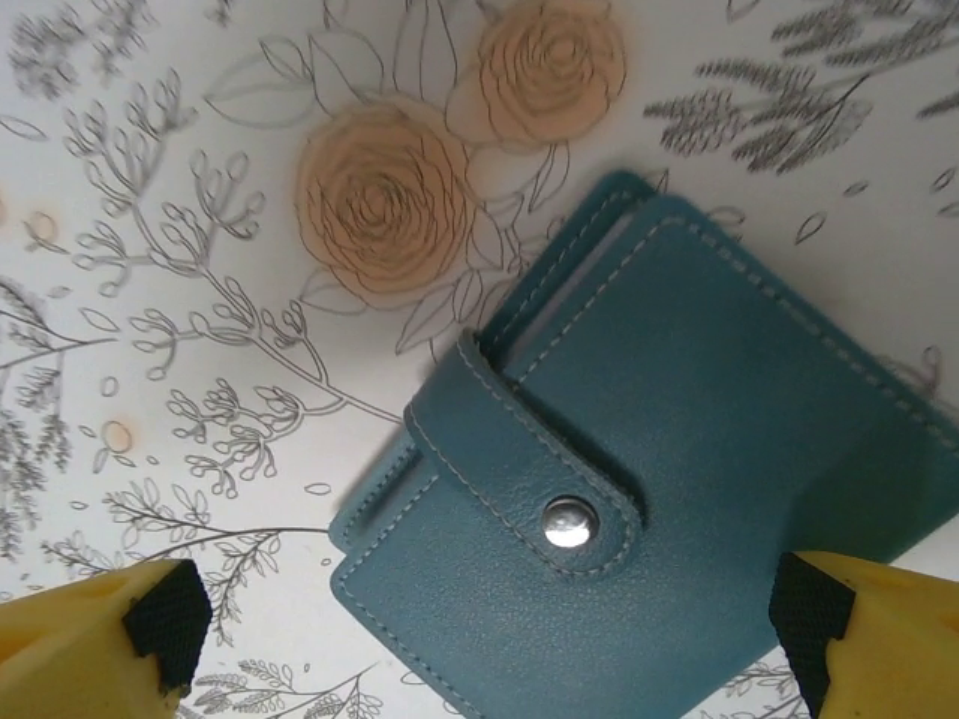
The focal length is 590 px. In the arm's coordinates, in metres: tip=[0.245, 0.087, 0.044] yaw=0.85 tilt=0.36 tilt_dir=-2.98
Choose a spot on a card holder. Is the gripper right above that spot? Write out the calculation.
Card holder: pixel (585, 505)
Spot straight below the gripper: (514, 533)
Offset right in the image ≈ 0.012 m
Offset up in the image ≈ 0.007 m
Image right, in the arm's axes = (cos(yaw), sin(yaw)) = (cos(0.85), sin(0.85)) = (0.660, 0.751)
Image up, in the arm's axes = (-sin(yaw), cos(yaw)) = (-0.751, 0.660)
Move = offset right · image right + offset up · image up = 0.012 · (0.660, 0.751) + 0.007 · (-0.751, 0.660) = (0.003, 0.014) m
New position = tip + move = (0.245, 0.087) + (0.003, 0.014) = (0.248, 0.101) m
Length of the move = √(0.003² + 0.014²) = 0.014 m
Lined up (within 0.02 m)? 0.014 < 0.02, so yes
